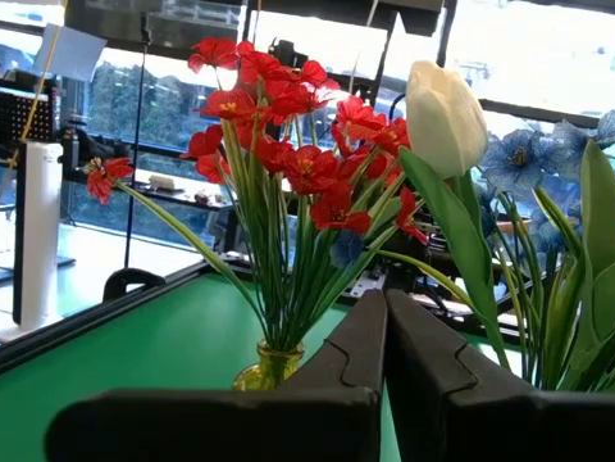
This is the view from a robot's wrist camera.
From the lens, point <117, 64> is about 3910 millimeters away.
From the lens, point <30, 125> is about 2237 millimeters away.
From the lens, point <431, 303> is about 763 millimeters away.
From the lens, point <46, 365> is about 469 millimeters away.
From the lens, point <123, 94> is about 3953 millimeters away.
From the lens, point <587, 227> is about 174 millimeters away.
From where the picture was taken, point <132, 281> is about 674 millimeters away.
